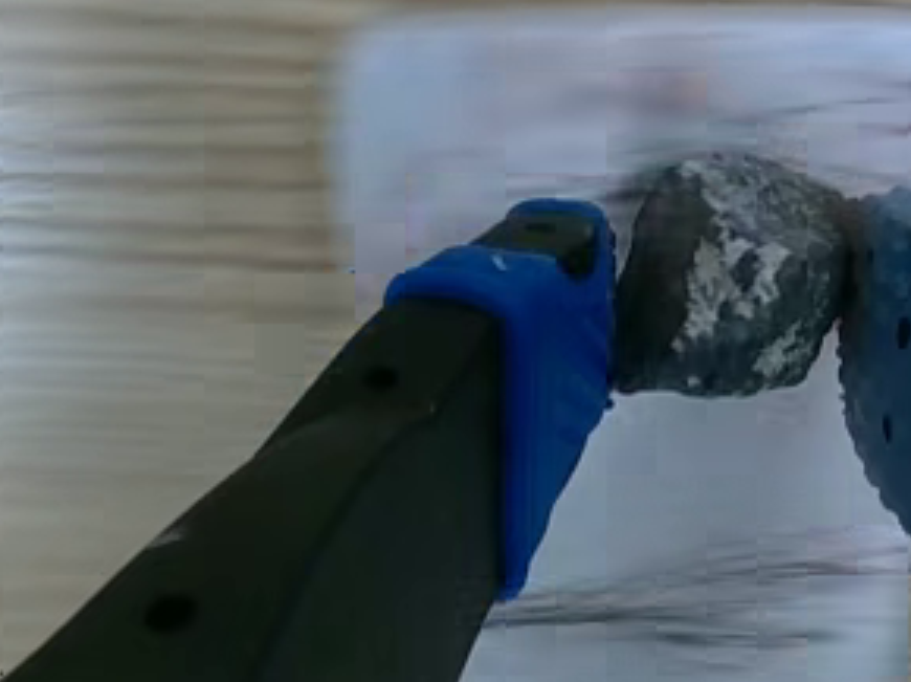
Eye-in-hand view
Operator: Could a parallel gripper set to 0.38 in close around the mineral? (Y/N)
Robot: N
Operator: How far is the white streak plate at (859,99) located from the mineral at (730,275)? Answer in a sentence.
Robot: I get 0.8 in.
